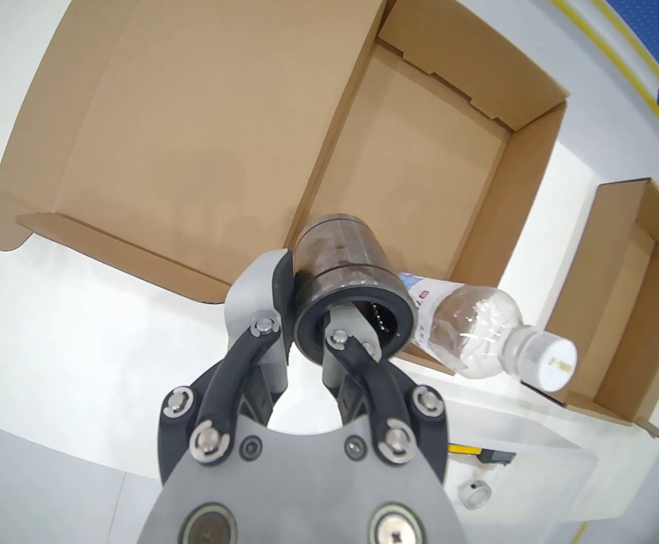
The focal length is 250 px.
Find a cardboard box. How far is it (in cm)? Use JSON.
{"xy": [177, 140], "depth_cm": 19.7}
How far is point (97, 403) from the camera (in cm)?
26.3
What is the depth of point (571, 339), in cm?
30.5
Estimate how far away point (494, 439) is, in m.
0.24
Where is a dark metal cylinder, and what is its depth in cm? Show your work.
Pixel: (340, 261)
Opposite edges: (295, 288), (404, 288)
Size in the image = 404 − 295 = 109 px
Actual size ≈ 5.0 cm
Depth = focal length × actual size / size in the image = 250 × 5.0 / 109 = 11.5 cm
